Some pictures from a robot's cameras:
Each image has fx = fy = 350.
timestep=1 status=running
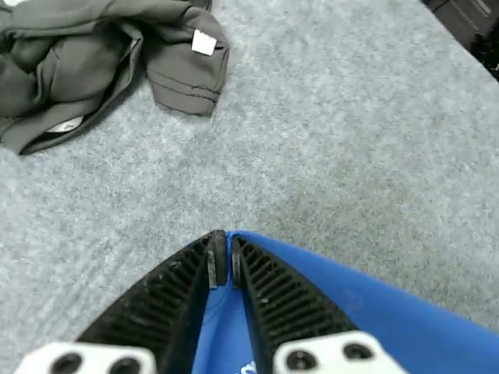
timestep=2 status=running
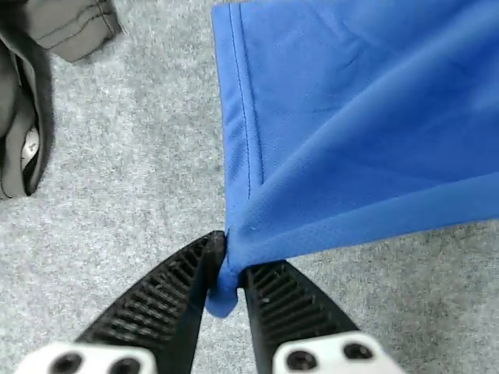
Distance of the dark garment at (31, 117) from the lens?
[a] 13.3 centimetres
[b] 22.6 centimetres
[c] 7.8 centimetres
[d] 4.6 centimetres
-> b
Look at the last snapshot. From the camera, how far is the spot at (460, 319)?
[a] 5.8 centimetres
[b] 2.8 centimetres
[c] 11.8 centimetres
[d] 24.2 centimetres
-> d
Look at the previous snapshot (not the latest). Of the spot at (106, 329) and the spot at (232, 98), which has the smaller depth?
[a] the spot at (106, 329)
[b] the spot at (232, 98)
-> a
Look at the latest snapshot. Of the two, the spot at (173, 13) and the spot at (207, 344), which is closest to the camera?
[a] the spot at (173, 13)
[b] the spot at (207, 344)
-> a
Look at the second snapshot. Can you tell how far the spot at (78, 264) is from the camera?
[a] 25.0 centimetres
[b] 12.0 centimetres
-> a
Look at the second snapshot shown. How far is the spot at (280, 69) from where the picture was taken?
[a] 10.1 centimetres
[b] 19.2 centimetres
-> b
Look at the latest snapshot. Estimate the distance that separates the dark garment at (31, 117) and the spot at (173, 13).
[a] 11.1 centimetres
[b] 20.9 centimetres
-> a
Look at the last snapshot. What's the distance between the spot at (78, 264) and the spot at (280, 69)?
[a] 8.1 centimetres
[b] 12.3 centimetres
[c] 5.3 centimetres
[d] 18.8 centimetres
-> d
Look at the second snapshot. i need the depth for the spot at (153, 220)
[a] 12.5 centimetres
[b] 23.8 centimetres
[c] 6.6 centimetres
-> b
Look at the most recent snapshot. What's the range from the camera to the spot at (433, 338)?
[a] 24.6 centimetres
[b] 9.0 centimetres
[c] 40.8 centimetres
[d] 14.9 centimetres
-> a
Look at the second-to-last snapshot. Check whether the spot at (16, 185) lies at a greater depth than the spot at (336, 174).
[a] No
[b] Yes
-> a
